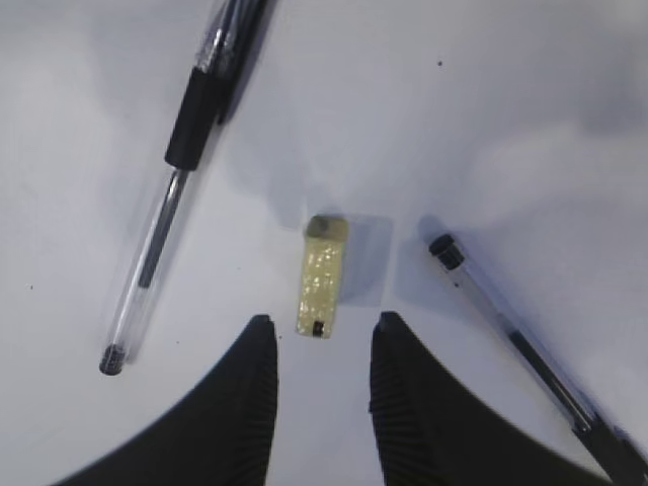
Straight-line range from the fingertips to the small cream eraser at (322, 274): 2.6 centimeters.
